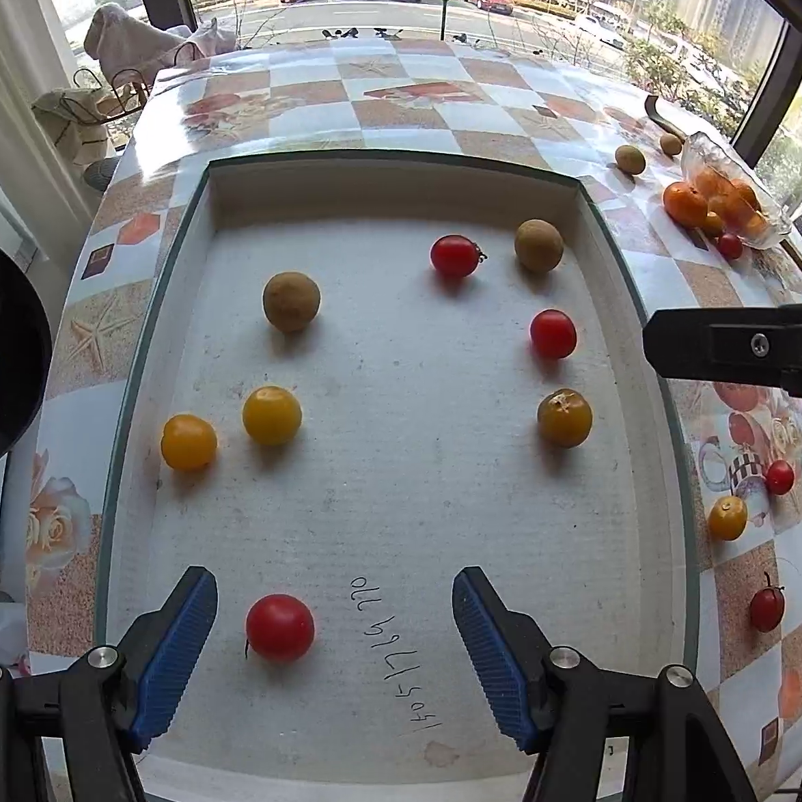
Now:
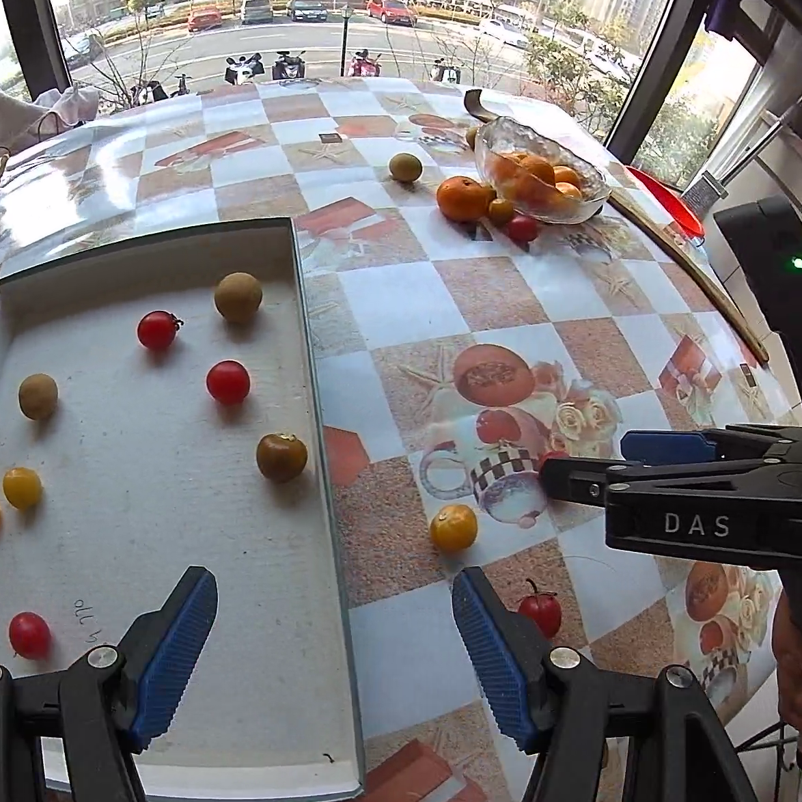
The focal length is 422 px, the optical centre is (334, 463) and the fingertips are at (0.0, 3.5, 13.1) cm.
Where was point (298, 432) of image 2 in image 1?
[610, 401]
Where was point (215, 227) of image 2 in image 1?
[503, 167]
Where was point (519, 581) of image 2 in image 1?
[752, 575]
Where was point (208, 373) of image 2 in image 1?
[532, 317]
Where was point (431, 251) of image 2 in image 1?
[670, 248]
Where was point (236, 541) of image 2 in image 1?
[566, 512]
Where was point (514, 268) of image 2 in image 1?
[728, 281]
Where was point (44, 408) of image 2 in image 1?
[302, 316]
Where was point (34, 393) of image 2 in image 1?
[295, 292]
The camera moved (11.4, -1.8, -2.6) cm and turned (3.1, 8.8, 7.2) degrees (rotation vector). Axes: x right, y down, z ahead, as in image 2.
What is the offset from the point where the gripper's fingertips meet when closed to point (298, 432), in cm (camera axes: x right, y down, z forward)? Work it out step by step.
Match in image 1: (610, 401)
Lens distortion: too large to triangulate
Depth ≈ 20.5 cm
Right of the camera = (x − centre x) × depth / focal length = (298 − 334) × 20.5 / 422 = -1.7 cm
Down from the camera = (y − centre y) × depth / focal length = (432 − 463) × 20.5 / 422 = -1.5 cm
Offset = (right, down, depth) − fingertips = (-1.7, -1.5, 20.5) − (0.0, 3.5, 13.1) = (-1.7, -5.0, 7.4) cm
Would closing now pinch that exact spot? no
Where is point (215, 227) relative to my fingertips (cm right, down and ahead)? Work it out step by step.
Match in image 1: (503, 167)
Lens distortion: too large to triangulate
Depth ≈ 21.6 cm
Right of the camera ≈ -7.1 cm
Down from the camera ≈ -14.0 cm
Offset = (right, down, depth) − fingertips = (-7.1, -14.0, 21.6) − (0.0, 3.5, 13.1) = (-7.1, -17.5, 8.5) cm
Would closing now pinch that exact spot? no
